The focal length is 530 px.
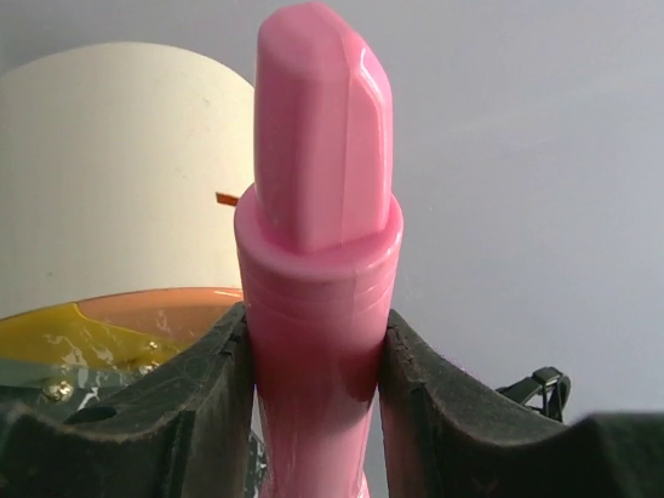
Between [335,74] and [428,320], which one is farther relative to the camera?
[428,320]

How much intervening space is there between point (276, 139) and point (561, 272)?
594 millimetres

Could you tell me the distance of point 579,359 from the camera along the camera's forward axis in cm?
71.4

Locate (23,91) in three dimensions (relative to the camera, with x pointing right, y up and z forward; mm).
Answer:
(-187, 95, 313)

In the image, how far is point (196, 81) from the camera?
0.33 meters

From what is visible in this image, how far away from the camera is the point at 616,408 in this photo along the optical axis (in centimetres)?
78.3

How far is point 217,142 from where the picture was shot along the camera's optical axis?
0.32 meters

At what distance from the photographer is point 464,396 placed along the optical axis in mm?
83

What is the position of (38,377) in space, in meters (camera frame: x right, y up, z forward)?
(-0.211, -0.092, 0.369)

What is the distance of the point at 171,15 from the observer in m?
0.45

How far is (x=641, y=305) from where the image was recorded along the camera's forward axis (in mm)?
645

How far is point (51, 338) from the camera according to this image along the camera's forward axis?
282 mm

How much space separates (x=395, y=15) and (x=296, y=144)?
1.319ft

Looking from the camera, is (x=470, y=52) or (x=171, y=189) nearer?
(x=171, y=189)

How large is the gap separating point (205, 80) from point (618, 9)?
343mm

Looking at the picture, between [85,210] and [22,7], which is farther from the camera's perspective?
[22,7]

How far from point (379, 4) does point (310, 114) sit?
1.315 feet

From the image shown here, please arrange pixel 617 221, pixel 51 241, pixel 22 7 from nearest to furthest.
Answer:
pixel 51 241, pixel 22 7, pixel 617 221

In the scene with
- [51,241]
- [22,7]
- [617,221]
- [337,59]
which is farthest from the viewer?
[617,221]

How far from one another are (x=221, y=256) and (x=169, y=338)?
0.251 feet

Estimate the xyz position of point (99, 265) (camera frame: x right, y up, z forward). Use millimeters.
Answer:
(-118, -9, 264)

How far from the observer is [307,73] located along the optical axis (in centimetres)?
8.2

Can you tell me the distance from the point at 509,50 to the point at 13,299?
1.377 feet
